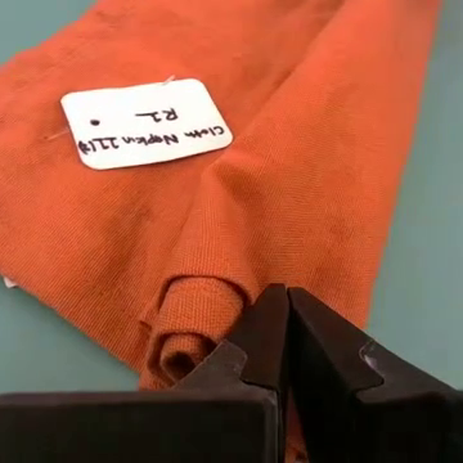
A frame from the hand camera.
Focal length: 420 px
To hide the part of the towel at (x=145, y=246), which half of the photo should you cover, the left or right? Answer: Left
Between the towel at (x=145, y=246) and the image centre, which has the larger pixel x-coordinate, the object or the centre? Answer: The centre
